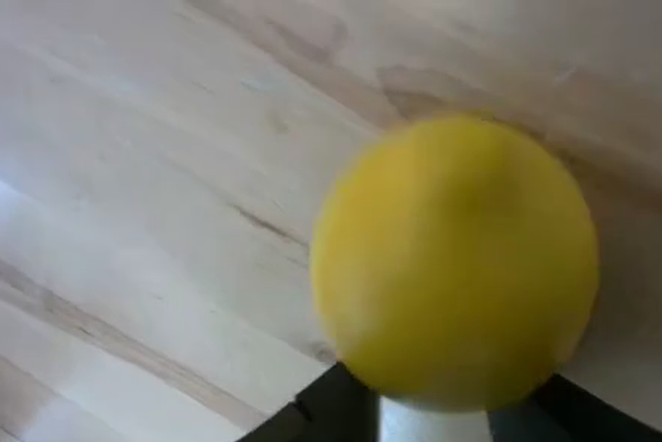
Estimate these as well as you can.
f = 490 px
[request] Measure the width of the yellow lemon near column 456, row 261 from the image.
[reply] 48 millimeters
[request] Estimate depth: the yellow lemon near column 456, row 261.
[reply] 71 millimeters
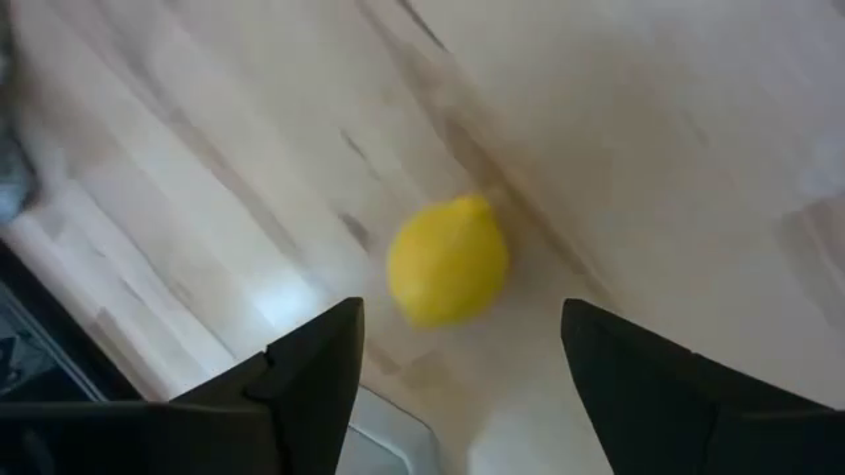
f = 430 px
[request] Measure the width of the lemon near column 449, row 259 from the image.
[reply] 48 millimeters
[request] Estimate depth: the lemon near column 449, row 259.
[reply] 154 millimeters
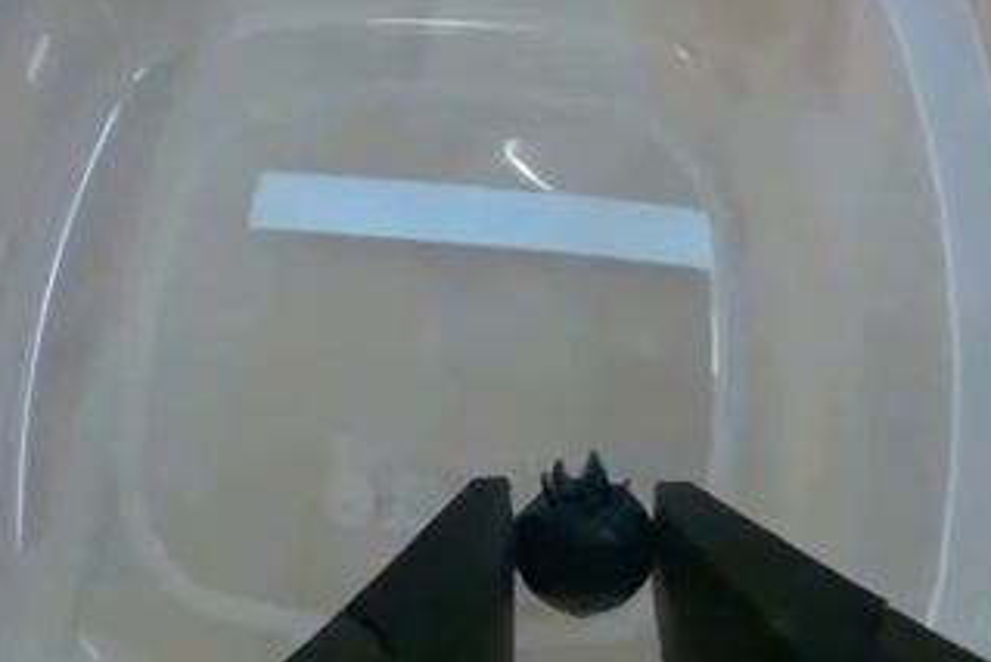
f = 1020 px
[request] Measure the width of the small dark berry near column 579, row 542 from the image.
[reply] 15 millimeters
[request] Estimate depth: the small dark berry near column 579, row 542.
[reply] 104 millimeters
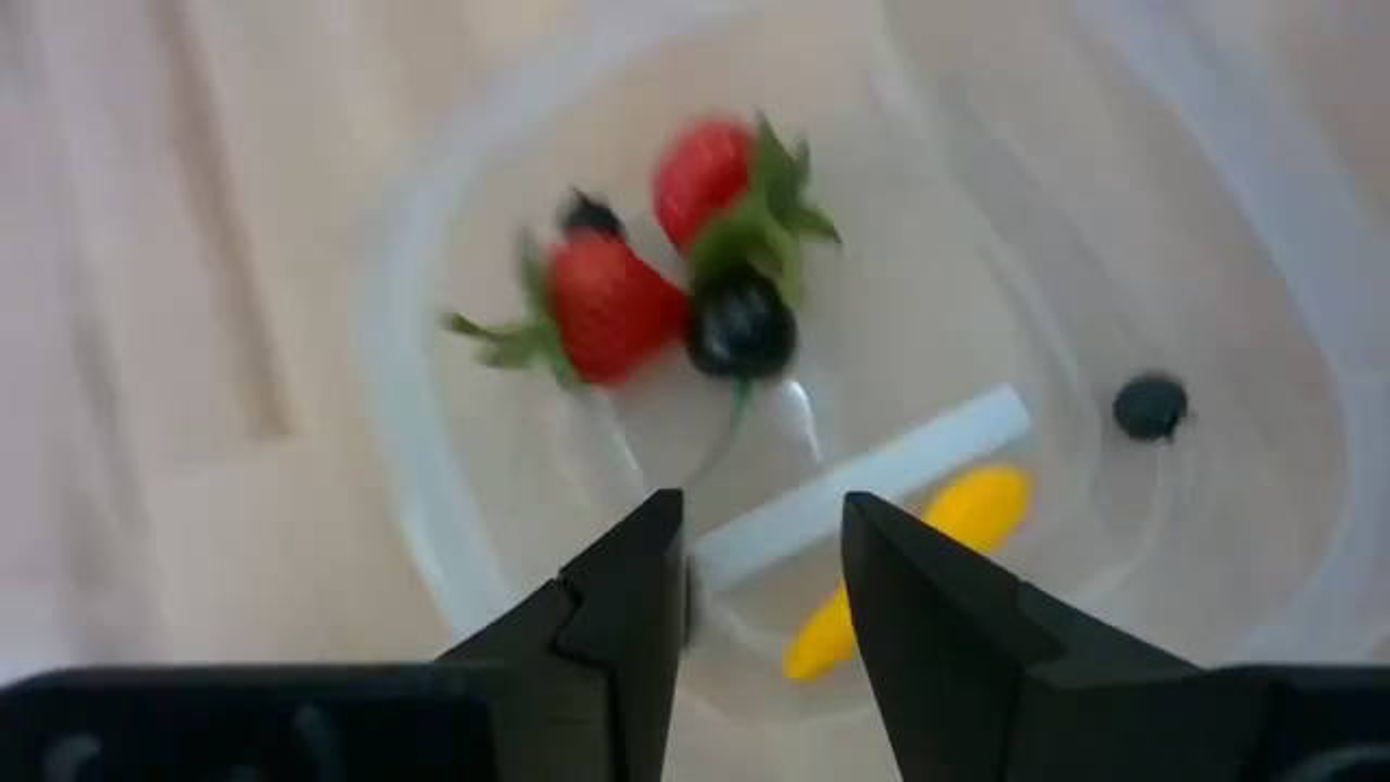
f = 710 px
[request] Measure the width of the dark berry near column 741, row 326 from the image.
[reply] 23 millimeters
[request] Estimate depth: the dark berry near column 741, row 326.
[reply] 149 millimeters
